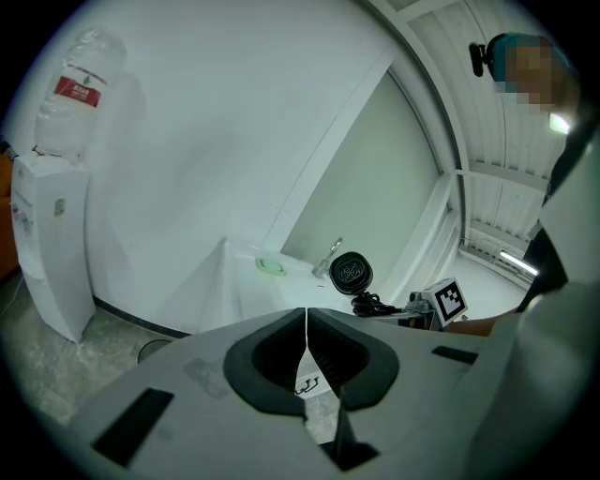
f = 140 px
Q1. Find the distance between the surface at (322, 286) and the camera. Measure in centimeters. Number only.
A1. 74.1

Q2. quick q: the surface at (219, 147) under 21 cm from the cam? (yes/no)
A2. no

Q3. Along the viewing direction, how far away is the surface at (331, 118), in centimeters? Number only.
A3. 53.3

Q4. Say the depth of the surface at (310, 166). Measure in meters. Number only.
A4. 0.592

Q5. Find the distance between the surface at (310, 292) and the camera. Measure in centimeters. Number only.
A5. 70.1

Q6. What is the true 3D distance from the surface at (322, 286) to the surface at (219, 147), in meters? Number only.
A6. 0.789

